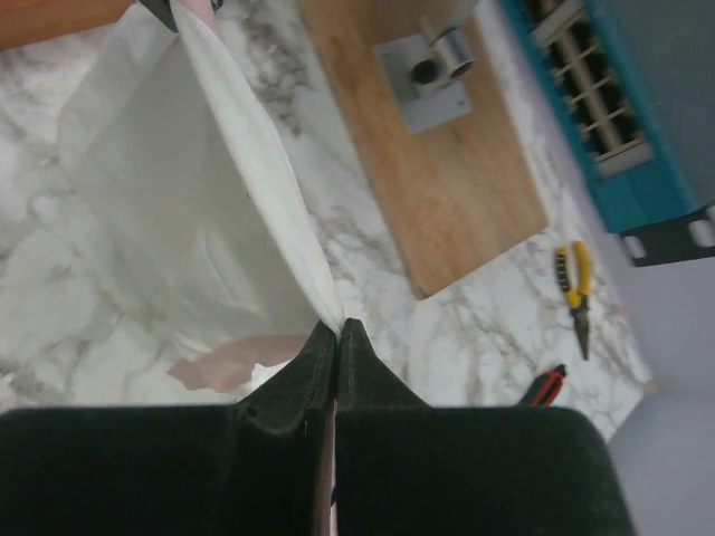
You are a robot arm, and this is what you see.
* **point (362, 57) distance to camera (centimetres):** 45
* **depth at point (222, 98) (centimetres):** 10
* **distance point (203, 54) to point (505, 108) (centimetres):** 51
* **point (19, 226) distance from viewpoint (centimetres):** 33
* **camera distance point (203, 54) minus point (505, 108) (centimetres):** -44
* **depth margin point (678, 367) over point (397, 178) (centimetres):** 17
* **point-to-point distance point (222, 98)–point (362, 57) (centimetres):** 40
